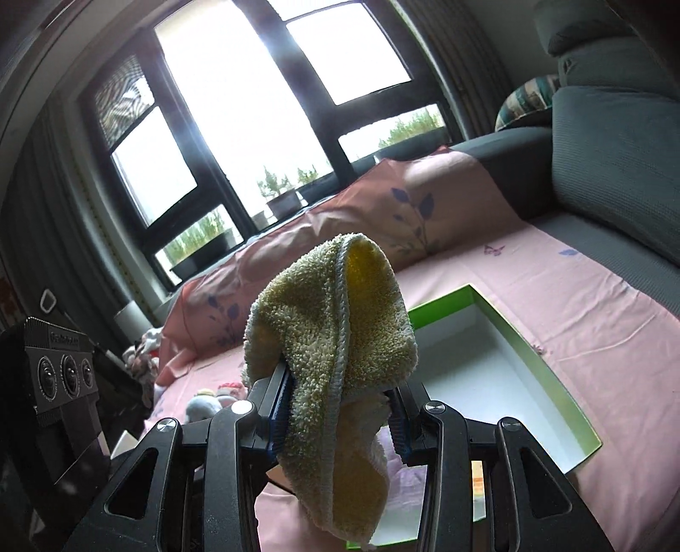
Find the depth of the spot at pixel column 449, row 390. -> I'd estimate 282 millimetres.
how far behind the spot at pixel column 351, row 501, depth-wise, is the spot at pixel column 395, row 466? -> 104 millimetres farther.
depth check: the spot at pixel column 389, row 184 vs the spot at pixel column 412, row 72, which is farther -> the spot at pixel column 412, row 72
